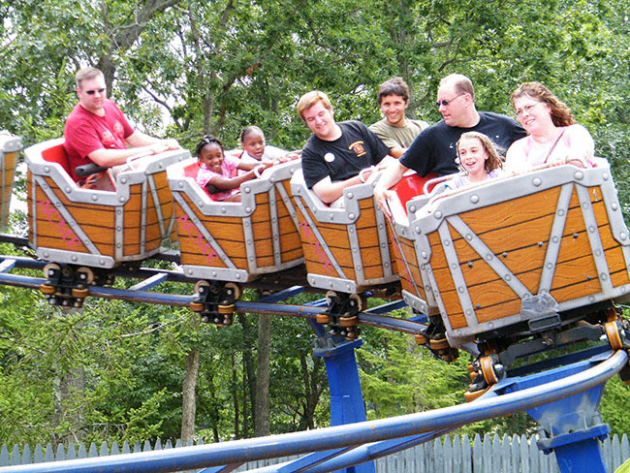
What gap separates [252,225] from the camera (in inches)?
302

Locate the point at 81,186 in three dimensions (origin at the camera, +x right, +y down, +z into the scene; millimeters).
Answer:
(-1193, -256, 8641)

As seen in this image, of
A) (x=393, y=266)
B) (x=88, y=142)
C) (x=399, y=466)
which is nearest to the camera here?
(x=393, y=266)

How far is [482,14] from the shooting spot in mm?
20359

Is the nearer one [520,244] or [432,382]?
[520,244]

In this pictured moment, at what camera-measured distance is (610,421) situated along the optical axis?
71.4 feet

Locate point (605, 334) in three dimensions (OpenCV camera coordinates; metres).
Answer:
(0.82, 0.28, 4.78)

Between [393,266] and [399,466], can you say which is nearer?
[393,266]

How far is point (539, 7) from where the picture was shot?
20531mm

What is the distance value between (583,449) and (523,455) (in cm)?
810

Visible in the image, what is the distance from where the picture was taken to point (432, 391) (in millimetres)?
20781

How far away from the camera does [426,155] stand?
615 cm

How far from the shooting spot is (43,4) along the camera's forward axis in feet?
55.9

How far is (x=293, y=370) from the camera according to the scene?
31.9 meters

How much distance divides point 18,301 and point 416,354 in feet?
17.9

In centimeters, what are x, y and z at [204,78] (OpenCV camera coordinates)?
(-148, -211, 2244)

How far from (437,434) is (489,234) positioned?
664mm

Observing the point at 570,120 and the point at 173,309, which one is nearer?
the point at 570,120

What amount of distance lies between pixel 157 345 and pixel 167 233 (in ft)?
61.0

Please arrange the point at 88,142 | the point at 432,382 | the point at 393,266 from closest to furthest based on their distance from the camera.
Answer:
the point at 393,266 < the point at 88,142 < the point at 432,382

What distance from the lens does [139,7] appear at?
2178 cm

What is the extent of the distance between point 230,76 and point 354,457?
54.5ft

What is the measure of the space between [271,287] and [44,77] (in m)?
11.2
